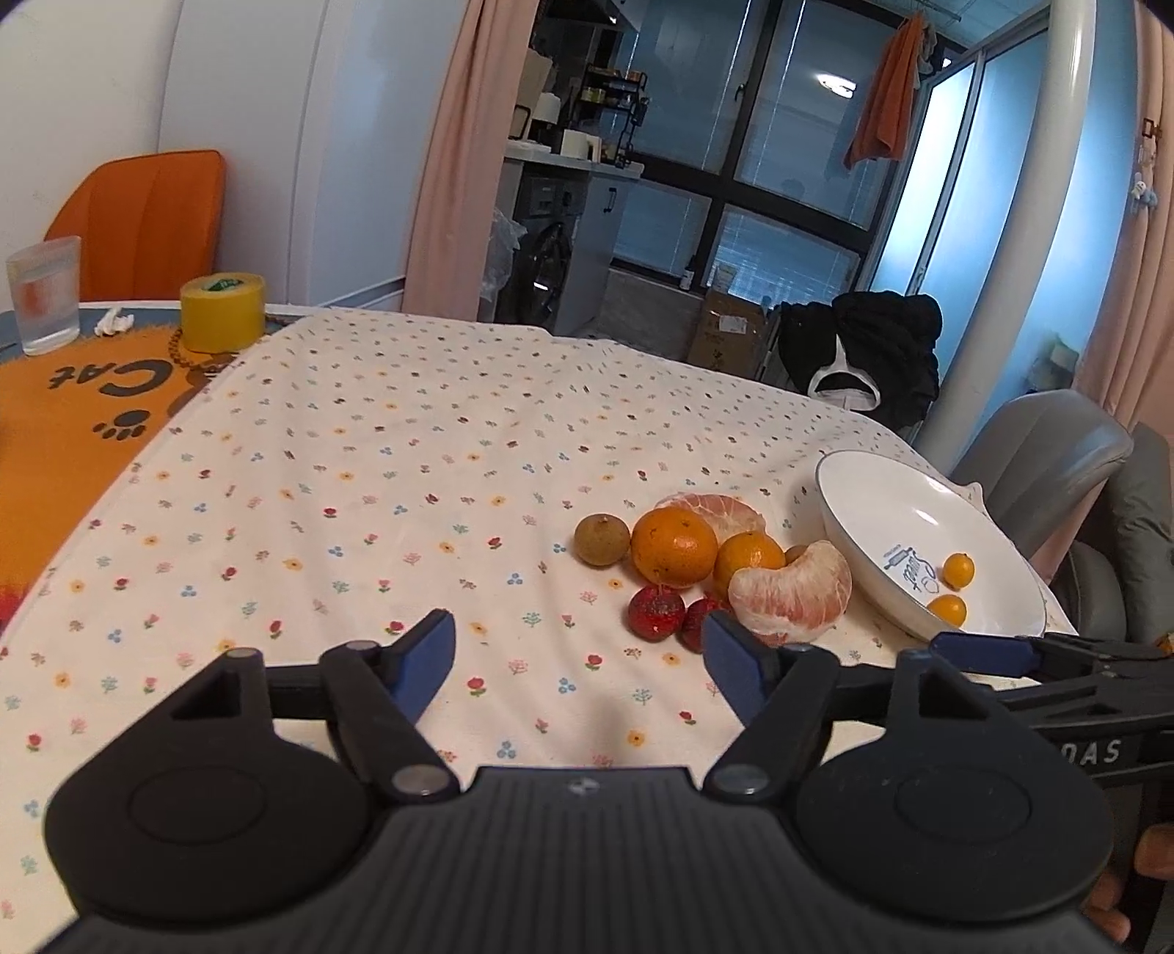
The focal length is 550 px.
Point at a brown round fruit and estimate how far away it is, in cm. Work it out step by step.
Position in the image: (602, 540)
Edge pixels: (572, 541), (629, 541)
Span in pixels = 629 − 572 = 57 px
Real span ≈ 2.8 cm
Depth = focal length × real span ÷ span in pixels = 550 × 2.8 ÷ 57 = 27.0 cm
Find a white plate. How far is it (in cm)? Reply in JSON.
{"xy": [858, 505], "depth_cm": 36.7}
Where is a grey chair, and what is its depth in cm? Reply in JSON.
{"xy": [1043, 455], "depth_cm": 88.2}
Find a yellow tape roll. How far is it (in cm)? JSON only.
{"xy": [221, 312], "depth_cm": 35.3}
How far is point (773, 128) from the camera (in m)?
2.147
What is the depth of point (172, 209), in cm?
67.0
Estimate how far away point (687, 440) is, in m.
0.400
